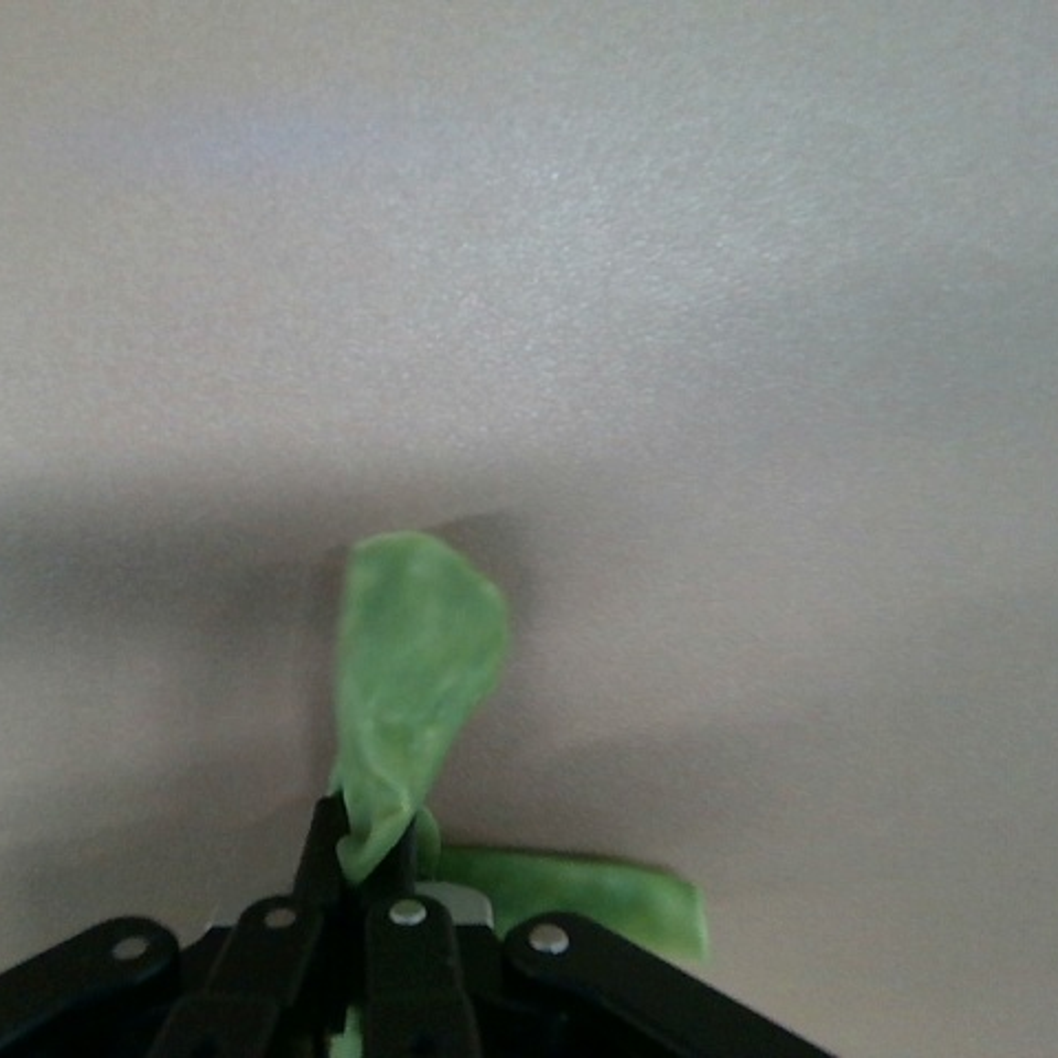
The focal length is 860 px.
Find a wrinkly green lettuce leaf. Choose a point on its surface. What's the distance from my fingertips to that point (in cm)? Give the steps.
Where the fingertips would meet: at (366, 843), depth ≈ 16.4 cm
Wrinkly green lettuce leaf: at (424, 627), depth ≈ 14.1 cm
Forward = object depth - fingertip depth = 14.1 - 16.4 = -2.3 cm
Right of the fingertips ≈ 1.1 cm
Down from the fingertips ≈ -4.4 cm
Total distance = √(forward² + right² + down²) = √((-2.3)² + 1.1² + (-4.4)²) = 5.1 cm
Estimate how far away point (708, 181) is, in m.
0.138
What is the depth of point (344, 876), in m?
0.133
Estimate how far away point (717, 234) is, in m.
0.139
